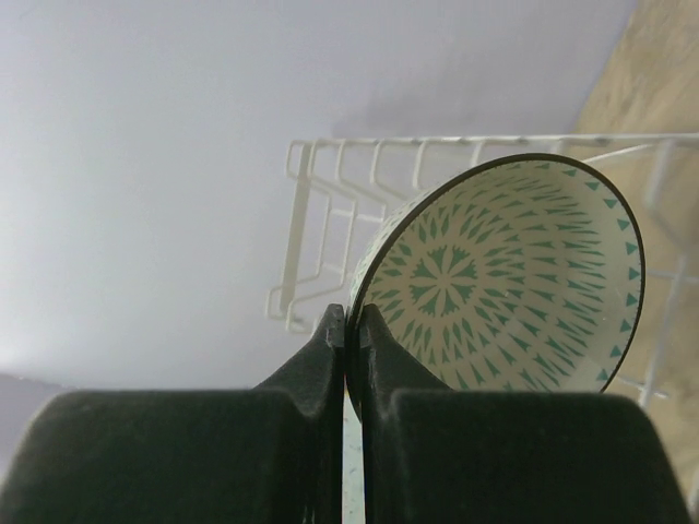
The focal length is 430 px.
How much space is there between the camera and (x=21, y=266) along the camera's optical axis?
0.585 metres

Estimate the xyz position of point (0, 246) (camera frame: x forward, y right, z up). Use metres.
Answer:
(0.553, -0.466, 0.028)

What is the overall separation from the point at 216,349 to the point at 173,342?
2.86 inches

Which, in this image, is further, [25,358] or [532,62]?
[25,358]

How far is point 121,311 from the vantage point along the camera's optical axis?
0.640 metres

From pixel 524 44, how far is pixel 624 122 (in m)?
0.093

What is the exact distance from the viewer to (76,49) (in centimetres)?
34.9

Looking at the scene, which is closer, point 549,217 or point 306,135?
point 549,217

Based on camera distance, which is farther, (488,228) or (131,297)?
(131,297)

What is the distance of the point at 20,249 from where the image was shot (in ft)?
1.820

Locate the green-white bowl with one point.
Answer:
[505, 278]

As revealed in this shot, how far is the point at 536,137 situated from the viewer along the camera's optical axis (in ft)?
1.102

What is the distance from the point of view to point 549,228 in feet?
0.563

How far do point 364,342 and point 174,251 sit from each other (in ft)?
1.560

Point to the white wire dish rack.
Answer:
(339, 180)

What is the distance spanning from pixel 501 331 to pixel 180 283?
48.7cm

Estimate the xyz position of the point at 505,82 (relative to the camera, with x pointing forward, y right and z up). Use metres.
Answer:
(0.314, 0.110, 0.137)

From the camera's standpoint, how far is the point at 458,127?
34.7 centimetres

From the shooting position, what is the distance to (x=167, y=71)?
13.85 inches
